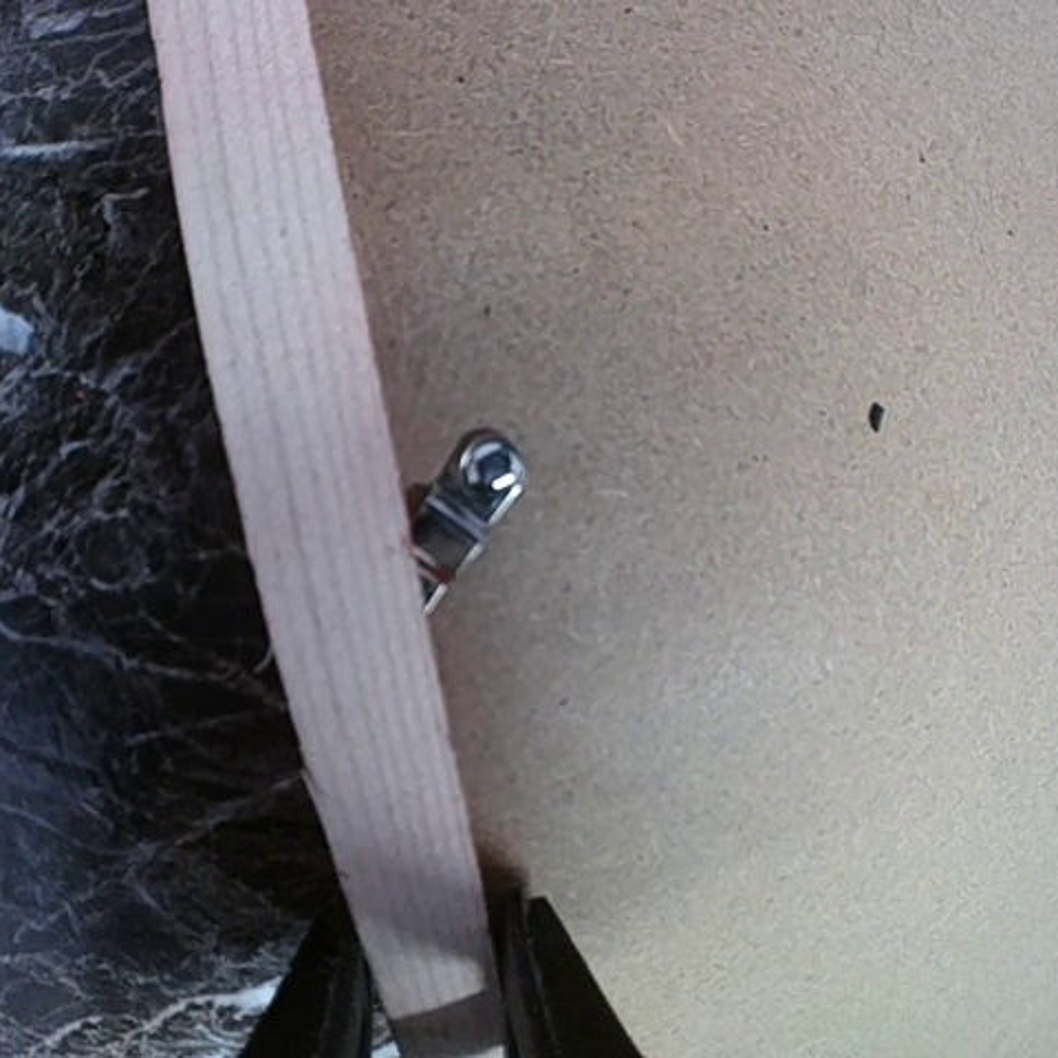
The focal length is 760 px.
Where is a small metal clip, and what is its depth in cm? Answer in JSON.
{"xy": [472, 497], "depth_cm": 8.6}
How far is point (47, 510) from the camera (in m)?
0.084
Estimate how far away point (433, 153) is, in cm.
7.9
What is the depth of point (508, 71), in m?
0.079
